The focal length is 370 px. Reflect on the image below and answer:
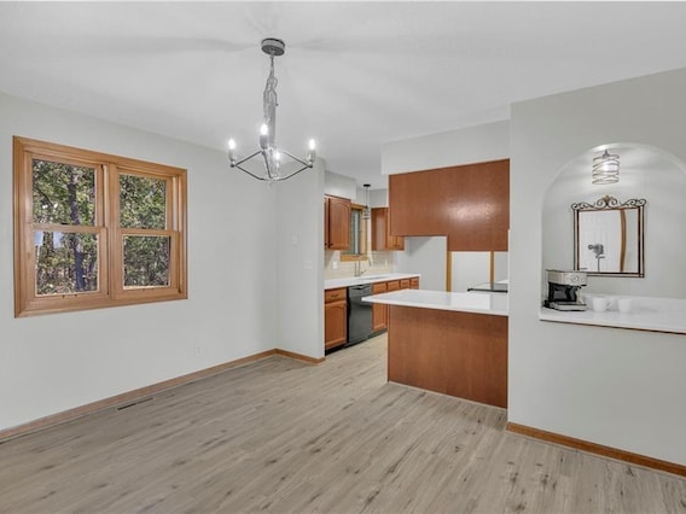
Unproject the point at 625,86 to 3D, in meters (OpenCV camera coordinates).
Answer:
(1.90, -1.15, 2.48)

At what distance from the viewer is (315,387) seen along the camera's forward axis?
384 centimetres

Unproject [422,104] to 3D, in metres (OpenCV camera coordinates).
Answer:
(0.63, -1.21, 2.96)

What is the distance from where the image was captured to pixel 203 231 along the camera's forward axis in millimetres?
4152

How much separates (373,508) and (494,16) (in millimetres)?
2633

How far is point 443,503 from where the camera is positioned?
209 centimetres

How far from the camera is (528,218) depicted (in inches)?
112

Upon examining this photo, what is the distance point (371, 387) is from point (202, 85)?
3090 mm

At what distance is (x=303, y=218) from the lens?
471 cm

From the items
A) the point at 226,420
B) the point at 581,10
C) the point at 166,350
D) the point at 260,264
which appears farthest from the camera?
the point at 260,264

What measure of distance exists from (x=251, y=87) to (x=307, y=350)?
313cm

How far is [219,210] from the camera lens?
4310mm

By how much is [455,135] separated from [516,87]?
3.09 feet

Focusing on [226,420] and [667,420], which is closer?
[667,420]

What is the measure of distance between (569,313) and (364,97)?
88.7 inches

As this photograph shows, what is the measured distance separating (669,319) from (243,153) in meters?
4.20

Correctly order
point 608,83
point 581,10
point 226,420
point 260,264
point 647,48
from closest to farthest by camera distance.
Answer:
point 581,10
point 647,48
point 608,83
point 226,420
point 260,264

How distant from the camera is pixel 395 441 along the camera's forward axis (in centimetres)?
278

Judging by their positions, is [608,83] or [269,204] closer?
[608,83]

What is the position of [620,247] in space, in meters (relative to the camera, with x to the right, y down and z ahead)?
(2.54, -0.08, 3.39)

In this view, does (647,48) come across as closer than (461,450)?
Yes

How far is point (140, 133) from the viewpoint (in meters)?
3.63

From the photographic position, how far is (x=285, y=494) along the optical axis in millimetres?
2189
